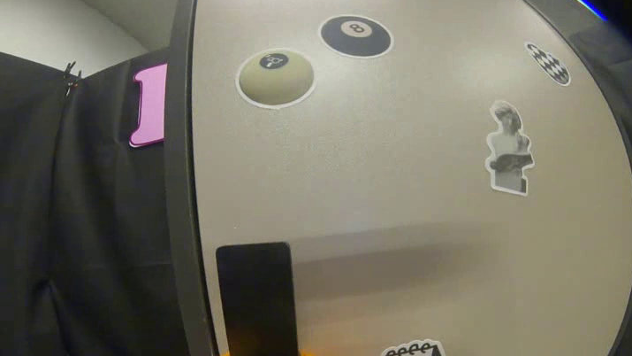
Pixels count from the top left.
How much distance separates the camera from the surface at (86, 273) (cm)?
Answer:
54.1 centimeters.
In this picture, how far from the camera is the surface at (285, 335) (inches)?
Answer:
3.6 inches.
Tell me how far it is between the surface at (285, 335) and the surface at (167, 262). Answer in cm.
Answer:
63.6 centimeters.
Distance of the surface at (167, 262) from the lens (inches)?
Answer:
23.4 inches.
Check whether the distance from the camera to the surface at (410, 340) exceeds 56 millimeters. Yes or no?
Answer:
Yes.
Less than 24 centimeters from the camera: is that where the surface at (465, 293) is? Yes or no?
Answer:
Yes.
